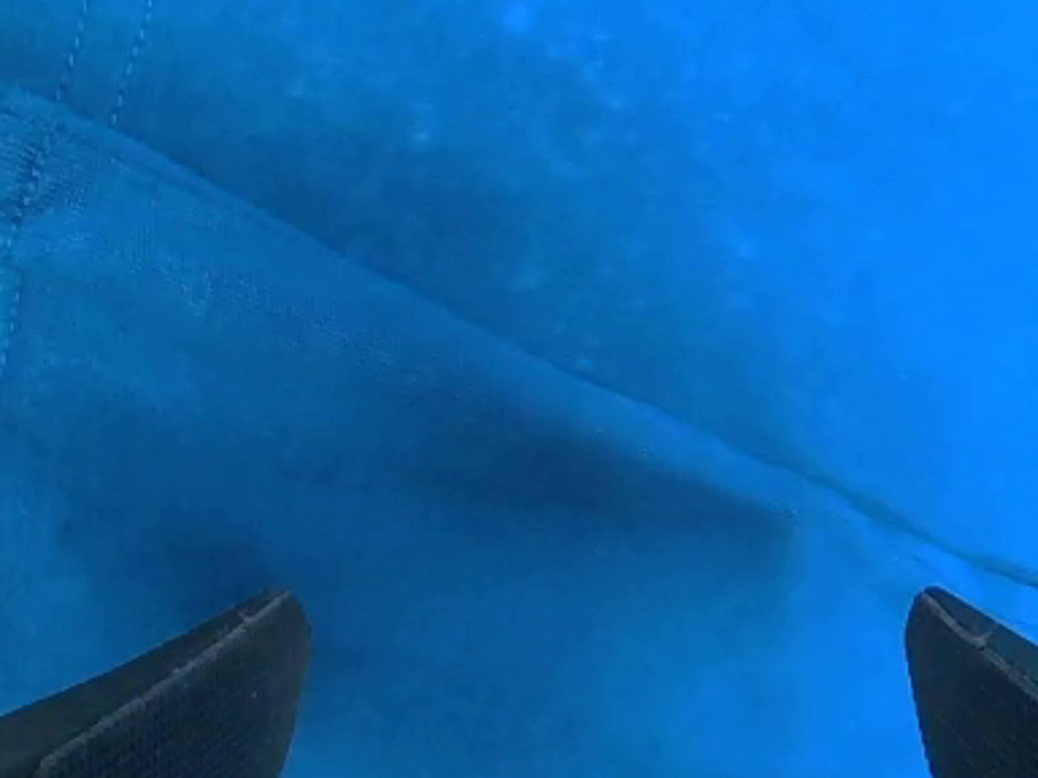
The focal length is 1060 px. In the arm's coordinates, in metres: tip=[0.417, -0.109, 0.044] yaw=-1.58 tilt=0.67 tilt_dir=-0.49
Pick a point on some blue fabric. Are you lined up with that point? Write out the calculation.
Blue fabric: at (598, 257)
Going straight down, the gripper lands at: (553, 554)
Error right in the picture ~ 0.009 m
Error up in the picture ~ 0.047 m
Picture right, in the arm's axes = (cos(yaw), sin(yaw)) = (cos(-1.58), sin(-1.58)) = (-0.009, -1.000)
Picture up, in the arm's axes = (-sin(yaw), cos(yaw)) = (1.000, -0.009)
Move = error right * picture right + error up * picture up = 0.009 * (-0.009, -1.000) + 0.047 * (1.000, -0.009) = (0.047, -0.009) m
New position = tip + move = (0.417, -0.109) + (0.047, -0.009) = (0.464, -0.118) m
Distance to move = sqrt(0.047**2 + (-0.009)**2) = 0.048 m
Lined up (within 0.02 m)? 0.048 >= 0.02, so no
